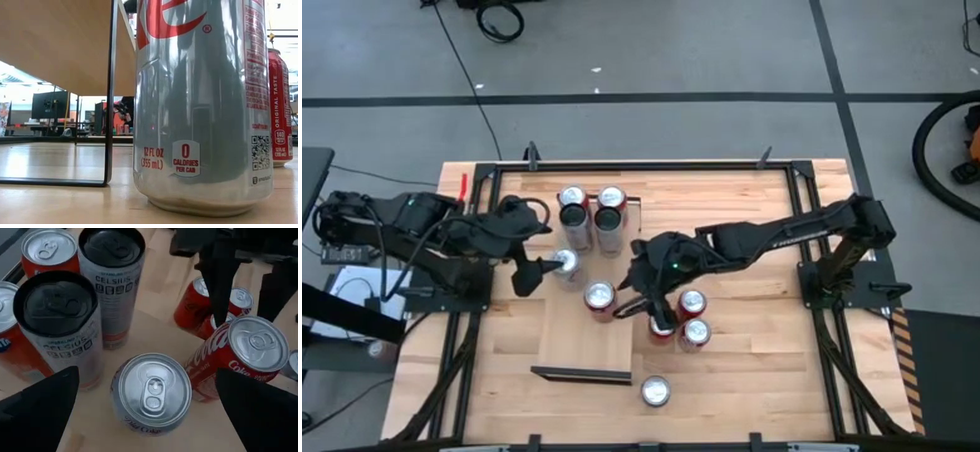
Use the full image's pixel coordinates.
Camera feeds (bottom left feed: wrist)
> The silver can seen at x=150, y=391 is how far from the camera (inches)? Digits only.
5.8
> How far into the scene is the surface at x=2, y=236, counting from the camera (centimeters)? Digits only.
159.8
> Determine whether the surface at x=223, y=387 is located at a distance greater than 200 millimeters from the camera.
no
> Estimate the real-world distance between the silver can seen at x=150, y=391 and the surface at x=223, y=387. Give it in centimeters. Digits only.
5.9
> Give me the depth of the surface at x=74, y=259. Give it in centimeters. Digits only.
19.1
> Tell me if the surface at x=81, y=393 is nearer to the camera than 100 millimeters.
no
